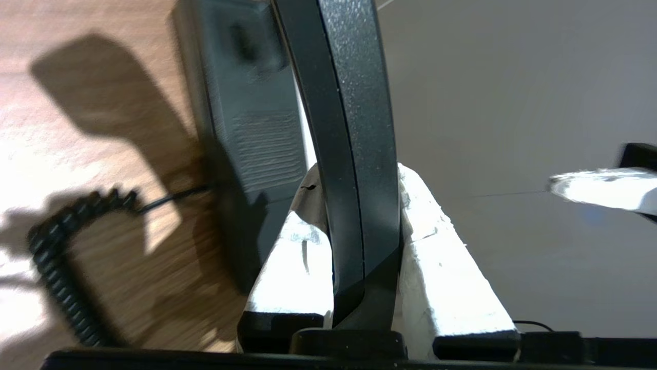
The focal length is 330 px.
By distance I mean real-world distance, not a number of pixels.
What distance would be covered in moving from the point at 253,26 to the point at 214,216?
14.4 centimetres

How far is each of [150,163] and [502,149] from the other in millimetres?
715

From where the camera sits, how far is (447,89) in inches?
30.36

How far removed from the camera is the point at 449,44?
736 mm

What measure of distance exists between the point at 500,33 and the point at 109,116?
0.712m

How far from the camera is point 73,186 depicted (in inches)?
7.97

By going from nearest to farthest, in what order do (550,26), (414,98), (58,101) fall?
(58,101), (550,26), (414,98)

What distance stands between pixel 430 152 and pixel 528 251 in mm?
328

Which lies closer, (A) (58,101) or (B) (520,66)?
(A) (58,101)

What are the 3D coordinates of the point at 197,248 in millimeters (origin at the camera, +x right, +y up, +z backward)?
(-99, -44, -252)

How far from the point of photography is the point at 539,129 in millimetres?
673

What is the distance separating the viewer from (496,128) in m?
0.725

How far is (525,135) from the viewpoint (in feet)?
2.271

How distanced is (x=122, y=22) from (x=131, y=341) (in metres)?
0.217

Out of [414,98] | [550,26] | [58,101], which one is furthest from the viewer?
[414,98]

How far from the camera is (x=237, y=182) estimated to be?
9.11 inches

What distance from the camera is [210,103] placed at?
23.0 cm

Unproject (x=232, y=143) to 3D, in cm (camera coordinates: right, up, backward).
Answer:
(-6.5, 3.2, -22.8)

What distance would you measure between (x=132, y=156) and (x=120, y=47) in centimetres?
7.6

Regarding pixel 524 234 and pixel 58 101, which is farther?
pixel 524 234

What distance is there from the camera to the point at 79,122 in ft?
0.685

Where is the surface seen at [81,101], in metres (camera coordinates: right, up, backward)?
(-0.156, 0.056, -0.211)

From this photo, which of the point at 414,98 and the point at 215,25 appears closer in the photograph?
the point at 215,25
